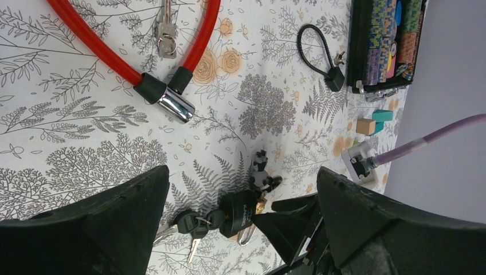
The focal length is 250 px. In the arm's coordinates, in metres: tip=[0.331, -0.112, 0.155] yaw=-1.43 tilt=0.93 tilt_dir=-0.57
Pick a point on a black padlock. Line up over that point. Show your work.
Black padlock: pixel (236, 203)
Going straight down, the gripper lands at: (149, 134)
Error right in the picture ≈ 0.100 m
Error up in the picture ≈ -0.101 m
Picture right, in the arm's axes = (cos(yaw), sin(yaw)) = (cos(-1.43), sin(-1.43)) = (0.140, -0.990)
Picture up, in the arm's axes = (-sin(yaw), cos(yaw)) = (0.990, 0.140)
Move = error right · picture right + error up · picture up = 0.100 · (0.140, -0.990) + (-0.101) · (0.990, 0.140) = (-0.086, -0.113) m
Target = tip + move = (0.331, -0.112) + (-0.086, -0.113) = (0.245, -0.225) m
Length of the move = √((-0.086)² + (-0.113)²) = 0.142 m
Already lined up (within 0.02 m)? 0.142 ≥ 0.02, so no
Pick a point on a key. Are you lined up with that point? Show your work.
Key: pixel (167, 43)
Going straight down, the gripper lands at: (149, 134)
Error right in the picture ≈ 0.021 m
Error up in the picture ≈ 0.091 m
Picture right, in the arm's axes = (cos(yaw), sin(yaw)) = (cos(-1.43), sin(-1.43)) = (0.140, -0.990)
Picture up, in the arm's axes = (-sin(yaw), cos(yaw)) = (0.990, 0.140)
Move = error right · picture right + error up · picture up = 0.021 · (0.140, -0.990) + 0.091 · (0.990, 0.140) = (0.093, -0.008) m
Target = tip + move = (0.331, -0.112) + (0.093, -0.008) = (0.424, -0.120) m
Length of the move = √(0.093² + (-0.008)²) = 0.093 m
Lined up (within 0.02 m)? 0.093 ≥ 0.02, so no
